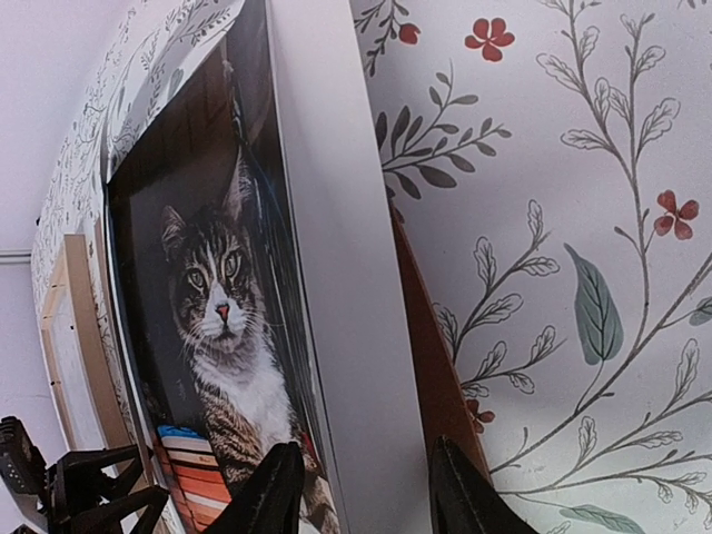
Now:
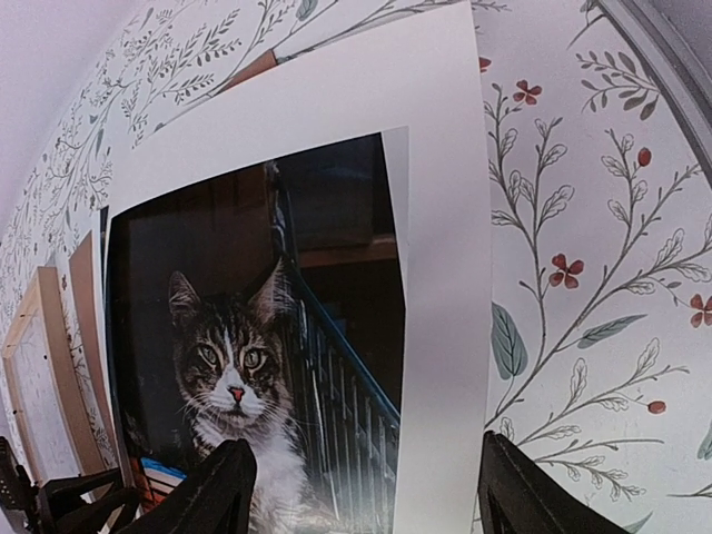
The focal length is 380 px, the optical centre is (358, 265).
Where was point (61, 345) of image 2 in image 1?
[88, 314]
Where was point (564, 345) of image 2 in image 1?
[673, 319]
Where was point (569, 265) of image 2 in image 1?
[679, 206]
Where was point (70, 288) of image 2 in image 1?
[96, 255]
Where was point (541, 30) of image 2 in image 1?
out of view
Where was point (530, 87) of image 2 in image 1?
out of view
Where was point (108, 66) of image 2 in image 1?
[130, 24]
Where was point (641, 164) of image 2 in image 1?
out of view
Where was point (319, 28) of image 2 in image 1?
out of view
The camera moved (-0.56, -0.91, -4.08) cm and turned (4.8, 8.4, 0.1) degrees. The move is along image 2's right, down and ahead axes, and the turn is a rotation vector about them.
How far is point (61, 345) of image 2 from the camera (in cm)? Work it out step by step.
Same point in image 1: (88, 314)
Lens distortion: too large to triangulate
Estimated depth ≈ 31.2 cm
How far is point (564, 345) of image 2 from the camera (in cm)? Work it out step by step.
Same point in image 1: (673, 319)
Lens distortion: too large to triangulate
Estimated depth ≈ 13.0 cm
